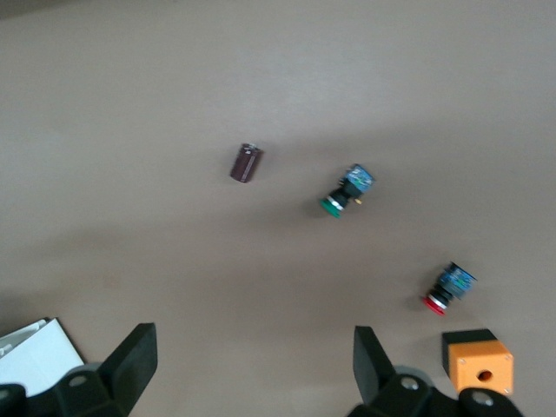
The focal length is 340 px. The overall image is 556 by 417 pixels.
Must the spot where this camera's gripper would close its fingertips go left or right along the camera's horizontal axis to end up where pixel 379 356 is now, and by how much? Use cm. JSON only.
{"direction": "right", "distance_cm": 4.7}

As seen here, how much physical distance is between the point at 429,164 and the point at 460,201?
0.244ft

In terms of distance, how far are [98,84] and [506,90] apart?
574mm

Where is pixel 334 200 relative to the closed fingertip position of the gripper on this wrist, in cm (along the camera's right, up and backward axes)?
(8.8, 7.4, -31.7)

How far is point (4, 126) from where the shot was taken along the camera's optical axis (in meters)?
0.52

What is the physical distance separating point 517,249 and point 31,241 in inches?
30.88

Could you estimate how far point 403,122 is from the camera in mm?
471

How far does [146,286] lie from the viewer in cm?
57.1

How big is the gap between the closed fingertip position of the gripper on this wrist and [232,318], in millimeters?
435

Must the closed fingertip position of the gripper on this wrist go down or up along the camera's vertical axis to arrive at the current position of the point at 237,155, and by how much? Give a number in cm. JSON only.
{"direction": "up", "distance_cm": 14.0}

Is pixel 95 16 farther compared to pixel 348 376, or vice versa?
pixel 348 376

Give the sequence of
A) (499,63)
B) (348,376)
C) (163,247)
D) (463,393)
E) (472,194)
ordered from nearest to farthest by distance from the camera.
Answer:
(463,393), (499,63), (472,194), (163,247), (348,376)

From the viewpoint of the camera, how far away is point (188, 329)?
587mm

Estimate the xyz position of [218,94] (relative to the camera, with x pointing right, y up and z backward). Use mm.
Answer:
(-88, 165, -479)

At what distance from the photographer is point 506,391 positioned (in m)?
0.50

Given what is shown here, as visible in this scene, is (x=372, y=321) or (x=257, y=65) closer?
(x=257, y=65)

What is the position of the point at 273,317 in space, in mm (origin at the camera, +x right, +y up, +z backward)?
(-12, -182, -568)

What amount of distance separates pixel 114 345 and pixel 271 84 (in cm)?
53.1

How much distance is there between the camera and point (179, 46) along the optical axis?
18.34 inches

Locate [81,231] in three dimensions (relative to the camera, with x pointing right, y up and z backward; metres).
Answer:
(-0.330, -0.036, -0.553)

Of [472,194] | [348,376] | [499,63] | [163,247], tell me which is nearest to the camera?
[499,63]

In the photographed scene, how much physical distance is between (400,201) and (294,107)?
0.21 m

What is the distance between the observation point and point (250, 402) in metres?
0.62

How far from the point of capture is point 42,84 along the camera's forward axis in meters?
0.49

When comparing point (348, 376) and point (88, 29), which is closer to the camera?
point (88, 29)

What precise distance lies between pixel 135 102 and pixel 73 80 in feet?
0.32

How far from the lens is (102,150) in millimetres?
513
